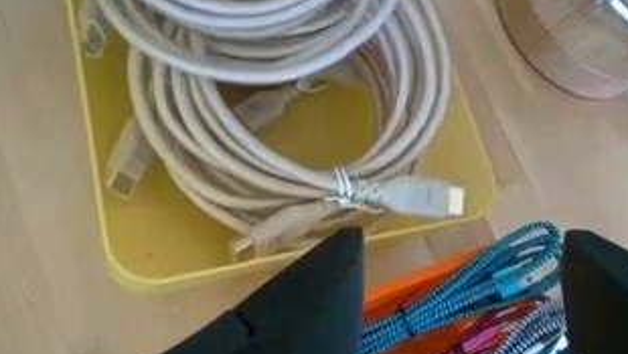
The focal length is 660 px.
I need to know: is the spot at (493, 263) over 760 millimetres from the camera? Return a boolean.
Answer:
false
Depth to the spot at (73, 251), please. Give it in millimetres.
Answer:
317 millimetres
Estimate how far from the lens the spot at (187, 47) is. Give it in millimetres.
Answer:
305 millimetres
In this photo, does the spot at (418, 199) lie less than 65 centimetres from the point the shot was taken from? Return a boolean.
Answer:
true
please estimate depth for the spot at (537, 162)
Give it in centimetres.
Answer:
43.0 centimetres
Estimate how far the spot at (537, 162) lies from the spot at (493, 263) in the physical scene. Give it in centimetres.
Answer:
14.4 centimetres
